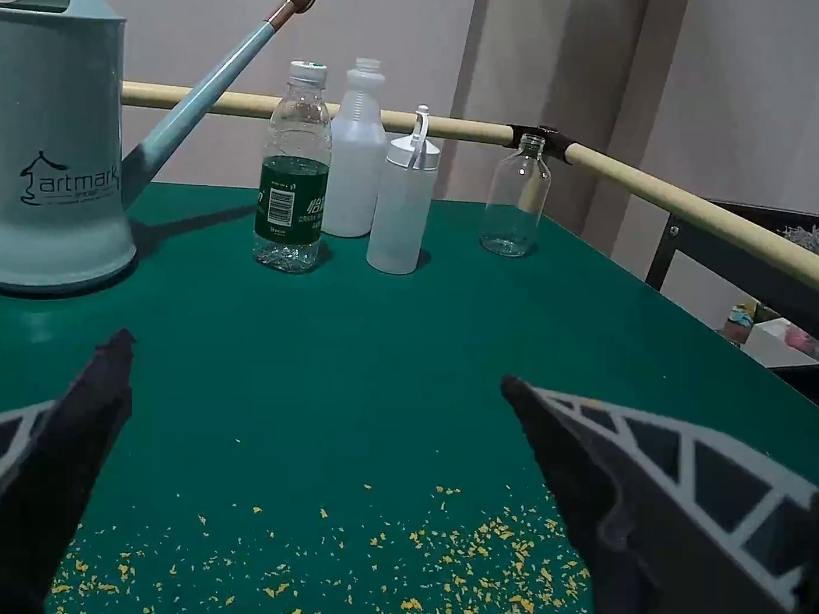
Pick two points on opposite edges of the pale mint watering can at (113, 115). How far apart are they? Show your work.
Actual size: about 20.3 cm
Edges: (103, 1), (127, 265)
Size in pixels = sqrt((127 - 103)^2 + (265 - 1)^2) = 265 px
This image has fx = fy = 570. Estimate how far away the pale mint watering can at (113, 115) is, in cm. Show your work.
Depth = focal length * actual size / size in pixels = 570 * 20.3 / 265 = 43.7 cm
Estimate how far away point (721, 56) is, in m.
1.849
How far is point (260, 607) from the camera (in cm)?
22.3
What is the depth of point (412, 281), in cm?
54.6
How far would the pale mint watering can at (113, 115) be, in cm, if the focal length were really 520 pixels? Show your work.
Depth = focal length * actual size / size in pixels = 520 * 20.3 / 265 = 39.8 cm
